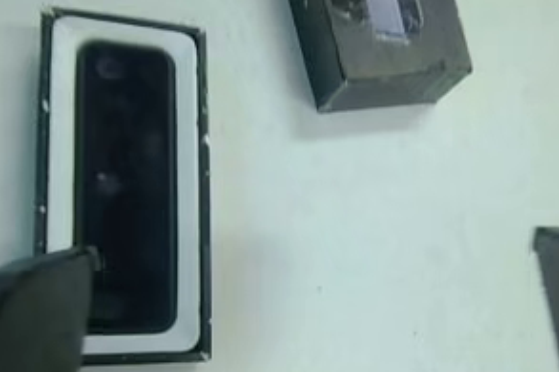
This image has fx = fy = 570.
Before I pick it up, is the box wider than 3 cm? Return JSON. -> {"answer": true}
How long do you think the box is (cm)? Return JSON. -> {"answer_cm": 10.5}
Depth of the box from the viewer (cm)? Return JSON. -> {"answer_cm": 16.2}
